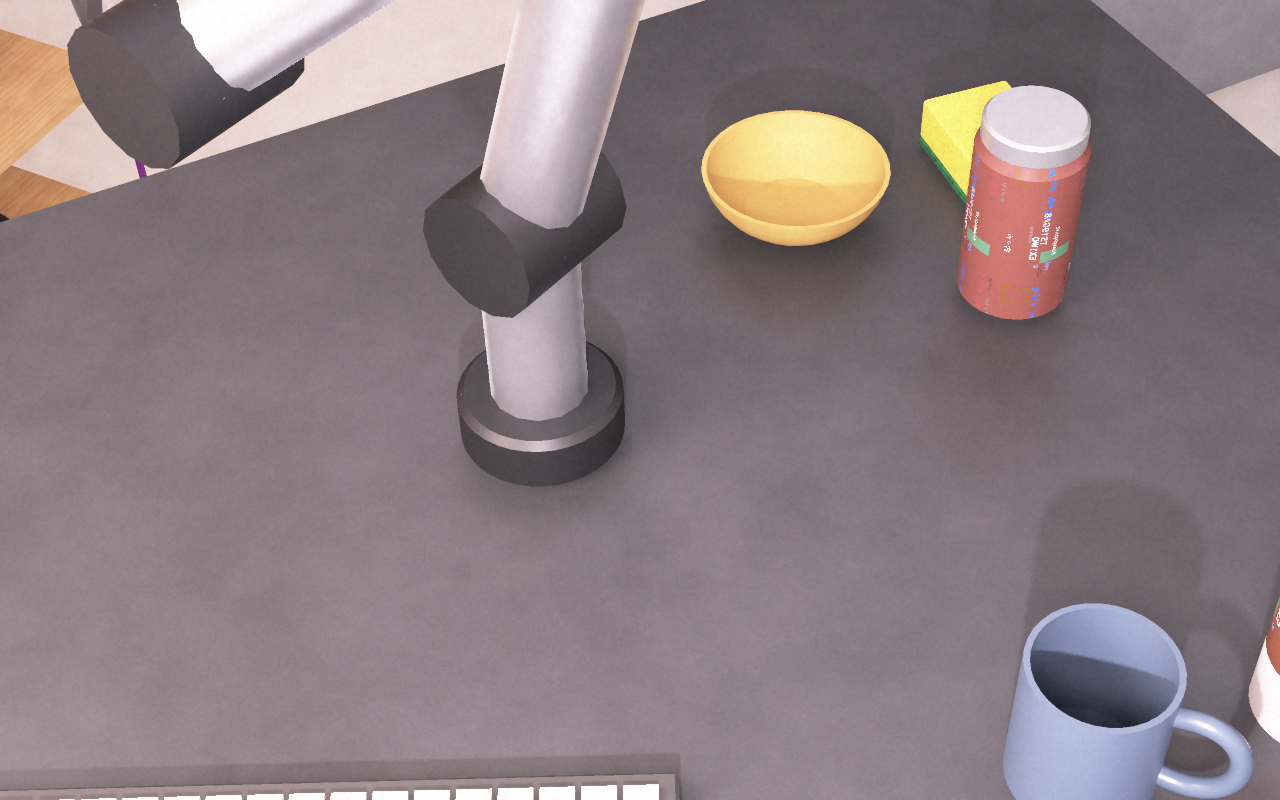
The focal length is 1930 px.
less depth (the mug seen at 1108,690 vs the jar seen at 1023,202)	The mug.
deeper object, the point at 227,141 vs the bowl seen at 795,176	The point at 227,141.
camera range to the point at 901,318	111 cm.
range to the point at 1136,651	87 cm.
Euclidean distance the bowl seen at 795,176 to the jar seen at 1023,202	19 cm.
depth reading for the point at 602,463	103 cm.
